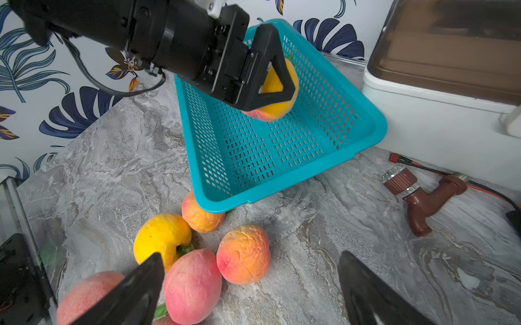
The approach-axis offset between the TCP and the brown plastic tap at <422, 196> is 14 centimeters.
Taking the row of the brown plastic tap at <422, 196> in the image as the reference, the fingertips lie below it.
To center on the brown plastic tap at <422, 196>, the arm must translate right.
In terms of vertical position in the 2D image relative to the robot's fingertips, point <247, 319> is further down.
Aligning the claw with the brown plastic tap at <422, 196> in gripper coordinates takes 23 centimeters to the right and 7 centimeters down.
